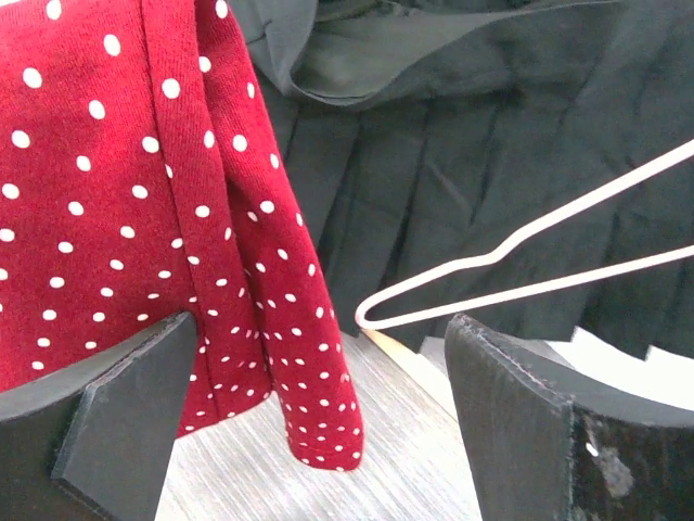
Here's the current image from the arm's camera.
depth to the black garment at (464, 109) (m): 0.293
the red cloth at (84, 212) lateral position vs fingertips (m): left 0.056
lateral move to align with the black garment (m): right 0.090
